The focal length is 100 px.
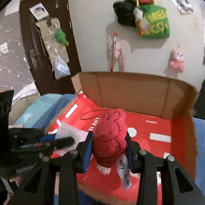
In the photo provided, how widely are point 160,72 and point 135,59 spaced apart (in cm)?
33.6

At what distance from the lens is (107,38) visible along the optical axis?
1.02m

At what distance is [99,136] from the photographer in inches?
3.76

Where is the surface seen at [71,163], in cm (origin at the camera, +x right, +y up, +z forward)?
(-2.5, -4.6, 6.1)

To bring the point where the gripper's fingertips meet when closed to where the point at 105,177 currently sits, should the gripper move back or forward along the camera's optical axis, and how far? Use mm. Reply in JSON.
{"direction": "forward", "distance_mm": 37}

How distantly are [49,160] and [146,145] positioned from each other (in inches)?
6.79

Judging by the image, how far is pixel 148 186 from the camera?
0.119 ft

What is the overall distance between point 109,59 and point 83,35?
0.54 meters

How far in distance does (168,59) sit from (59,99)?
109.5 centimetres

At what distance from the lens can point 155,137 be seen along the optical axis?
0.22m

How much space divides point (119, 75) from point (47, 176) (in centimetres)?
25.7

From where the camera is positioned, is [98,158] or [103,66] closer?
[98,158]

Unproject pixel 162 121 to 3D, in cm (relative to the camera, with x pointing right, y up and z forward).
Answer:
(18.6, -5.5, 25.5)

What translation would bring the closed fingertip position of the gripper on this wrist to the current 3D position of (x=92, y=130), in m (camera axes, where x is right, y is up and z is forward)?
(-0.037, -0.037, 0.155)

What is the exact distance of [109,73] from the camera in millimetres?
264

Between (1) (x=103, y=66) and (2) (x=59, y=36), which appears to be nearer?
(2) (x=59, y=36)

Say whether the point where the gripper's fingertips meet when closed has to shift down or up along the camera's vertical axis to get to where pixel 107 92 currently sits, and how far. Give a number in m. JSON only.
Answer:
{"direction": "up", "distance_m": 0.076}

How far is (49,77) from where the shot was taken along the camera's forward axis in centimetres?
109.8

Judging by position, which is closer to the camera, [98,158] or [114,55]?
[98,158]

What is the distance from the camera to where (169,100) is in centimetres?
21.9

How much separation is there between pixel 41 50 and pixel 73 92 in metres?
0.84

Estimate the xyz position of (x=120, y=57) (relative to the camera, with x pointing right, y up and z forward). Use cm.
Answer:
(20.7, 54.1, 106.2)

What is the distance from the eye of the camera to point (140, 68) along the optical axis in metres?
1.06

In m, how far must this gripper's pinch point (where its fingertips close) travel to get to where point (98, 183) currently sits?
0.13

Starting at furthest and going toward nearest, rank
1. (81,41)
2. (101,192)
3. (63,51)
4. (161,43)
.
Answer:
1. (81,41)
2. (63,51)
3. (161,43)
4. (101,192)

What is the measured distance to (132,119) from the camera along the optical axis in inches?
11.28

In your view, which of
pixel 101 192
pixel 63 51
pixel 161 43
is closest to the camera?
pixel 101 192
